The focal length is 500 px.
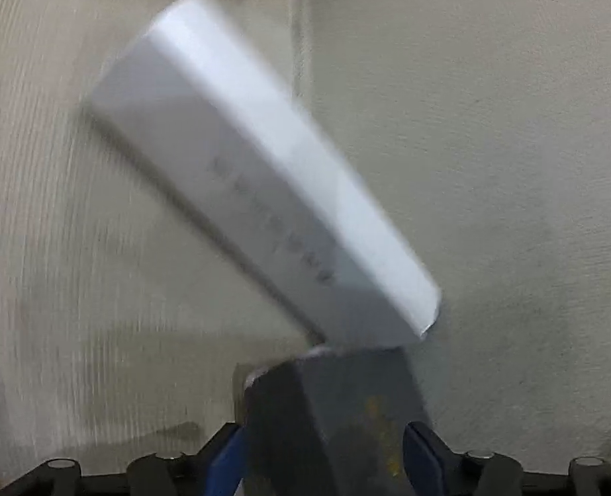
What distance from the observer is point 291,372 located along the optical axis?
5.42 inches

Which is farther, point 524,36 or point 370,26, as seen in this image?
point 370,26

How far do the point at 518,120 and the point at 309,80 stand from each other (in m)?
0.105

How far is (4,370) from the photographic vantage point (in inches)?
4.71

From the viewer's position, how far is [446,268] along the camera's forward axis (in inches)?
7.05

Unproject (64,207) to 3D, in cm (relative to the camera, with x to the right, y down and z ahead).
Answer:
(-7.5, -1.5, 14.2)

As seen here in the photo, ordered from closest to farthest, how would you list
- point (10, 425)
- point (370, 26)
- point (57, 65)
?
1. point (10, 425)
2. point (57, 65)
3. point (370, 26)

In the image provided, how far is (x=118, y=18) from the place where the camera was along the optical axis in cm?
16.7

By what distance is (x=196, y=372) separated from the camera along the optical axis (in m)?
0.158

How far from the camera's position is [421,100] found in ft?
0.639

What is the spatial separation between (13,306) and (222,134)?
0.078m

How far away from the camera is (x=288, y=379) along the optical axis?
138mm

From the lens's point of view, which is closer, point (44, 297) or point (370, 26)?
point (44, 297)

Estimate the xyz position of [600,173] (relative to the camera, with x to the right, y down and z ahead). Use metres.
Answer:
(0.102, -0.029, 0.150)

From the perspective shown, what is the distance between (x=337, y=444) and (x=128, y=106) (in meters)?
0.114

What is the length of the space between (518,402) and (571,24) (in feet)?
0.484

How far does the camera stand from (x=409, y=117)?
0.646 feet

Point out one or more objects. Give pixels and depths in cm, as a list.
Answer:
- sofa (588,140): 15.3 cm
